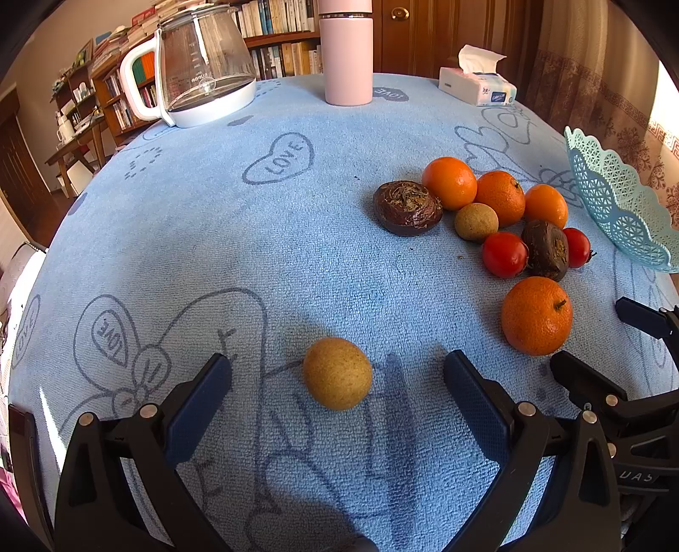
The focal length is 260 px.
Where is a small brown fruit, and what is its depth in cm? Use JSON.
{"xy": [335, 368], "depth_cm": 8.8}
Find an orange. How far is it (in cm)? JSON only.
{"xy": [536, 317], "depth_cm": 8.9}
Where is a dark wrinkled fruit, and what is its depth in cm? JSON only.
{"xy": [406, 207], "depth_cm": 13.7}
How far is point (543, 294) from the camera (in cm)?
9.0
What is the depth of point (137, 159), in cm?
23.1
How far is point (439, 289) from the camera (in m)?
0.129
